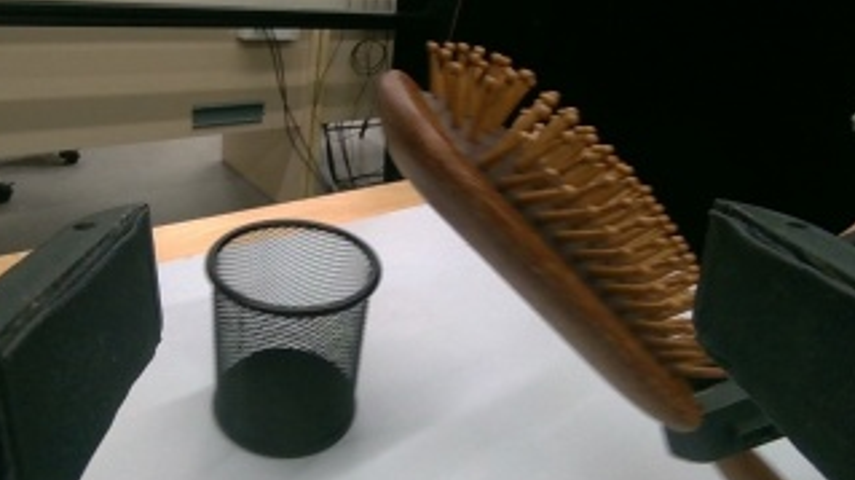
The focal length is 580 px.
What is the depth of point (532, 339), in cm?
42.8
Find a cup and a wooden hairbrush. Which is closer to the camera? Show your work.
Cup: pixel (293, 269), depth ≈ 33.6 cm
Wooden hairbrush: pixel (534, 189), depth ≈ 13.9 cm
Compare the depths: 13.9 < 33.6
Answer: wooden hairbrush
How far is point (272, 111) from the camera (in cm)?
170.1
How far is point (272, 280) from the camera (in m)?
0.332
